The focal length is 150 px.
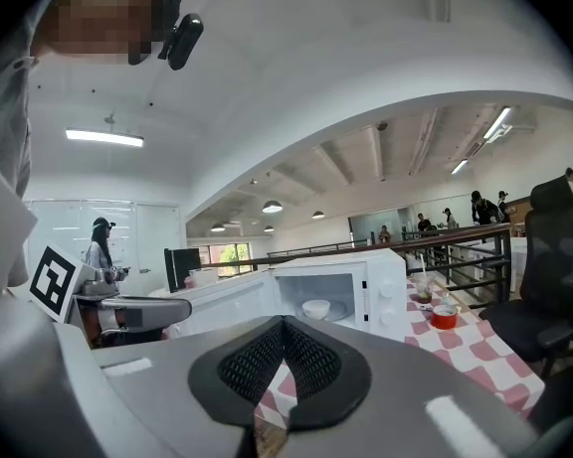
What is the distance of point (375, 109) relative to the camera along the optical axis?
3.405ft

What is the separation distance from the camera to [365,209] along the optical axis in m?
4.966

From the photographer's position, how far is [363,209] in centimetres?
500.3

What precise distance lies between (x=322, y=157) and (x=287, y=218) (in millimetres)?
2489

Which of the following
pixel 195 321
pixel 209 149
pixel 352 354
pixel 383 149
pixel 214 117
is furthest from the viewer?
pixel 383 149

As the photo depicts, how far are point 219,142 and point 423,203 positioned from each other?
5.972m

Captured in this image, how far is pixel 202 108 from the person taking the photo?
2046 mm

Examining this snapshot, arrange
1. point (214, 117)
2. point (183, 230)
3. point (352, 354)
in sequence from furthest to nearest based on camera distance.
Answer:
point (183, 230), point (214, 117), point (352, 354)

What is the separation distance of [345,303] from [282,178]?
4196 millimetres

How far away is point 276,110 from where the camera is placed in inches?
65.74

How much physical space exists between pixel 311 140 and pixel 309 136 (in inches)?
2.61

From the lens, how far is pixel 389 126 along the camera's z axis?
2.706 m

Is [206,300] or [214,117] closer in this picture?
[206,300]

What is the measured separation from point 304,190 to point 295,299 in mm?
4913

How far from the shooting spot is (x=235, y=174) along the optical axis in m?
2.051

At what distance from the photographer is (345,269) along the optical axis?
0.410 meters

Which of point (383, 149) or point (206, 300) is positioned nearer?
point (206, 300)

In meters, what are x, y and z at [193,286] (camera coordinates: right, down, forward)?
(-0.933, 0.567, 1.298)

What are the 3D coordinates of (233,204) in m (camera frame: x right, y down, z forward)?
(-1.780, -0.846, 4.876)

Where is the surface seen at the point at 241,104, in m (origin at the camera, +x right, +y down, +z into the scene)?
(-0.730, -2.051, 2.048)

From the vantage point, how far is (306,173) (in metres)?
4.620

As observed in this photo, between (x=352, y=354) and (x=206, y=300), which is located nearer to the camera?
(x=352, y=354)

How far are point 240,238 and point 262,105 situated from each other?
162.18 inches
